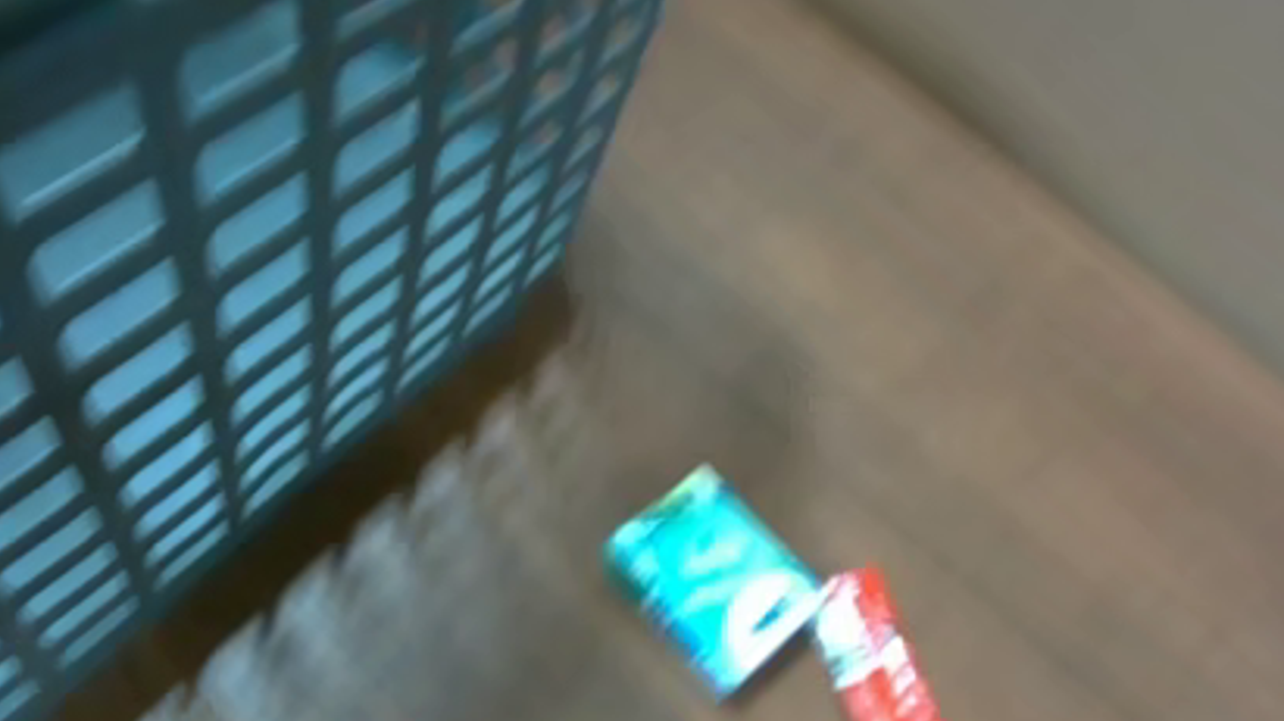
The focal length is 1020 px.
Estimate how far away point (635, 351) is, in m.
0.460
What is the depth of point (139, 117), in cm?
16.3
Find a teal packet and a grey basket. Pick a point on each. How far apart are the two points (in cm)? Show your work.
Teal packet: at (701, 566), depth ≈ 38.4 cm
Grey basket: at (70, 241), depth ≈ 17.3 cm
Offset across the image ≈ 14.3 cm
Depth offset = 38.4 - 17.3 = 21.1 cm
Total distance = √(offset across the image² + depth offset²) = √(14.3² + 21.1²) = 25.5 cm
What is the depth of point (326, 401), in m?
0.326
